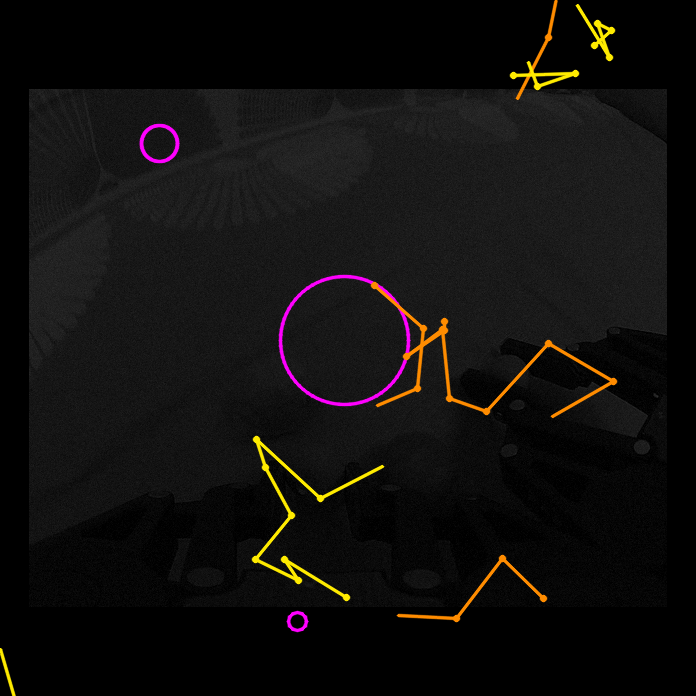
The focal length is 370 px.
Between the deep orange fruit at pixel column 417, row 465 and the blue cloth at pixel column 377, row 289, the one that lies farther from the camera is the blue cloth.
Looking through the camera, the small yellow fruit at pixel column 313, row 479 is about 13 centimetres away.
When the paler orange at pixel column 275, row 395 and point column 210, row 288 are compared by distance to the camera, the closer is the paler orange at pixel column 275, row 395.
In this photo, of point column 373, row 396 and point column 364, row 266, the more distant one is point column 364, row 266.
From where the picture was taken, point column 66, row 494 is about 16 centimetres away.
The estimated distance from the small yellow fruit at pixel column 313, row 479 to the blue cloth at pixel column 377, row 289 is 14 centimetres.
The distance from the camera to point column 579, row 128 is 49 centimetres.
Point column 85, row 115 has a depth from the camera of 24 centimetres.
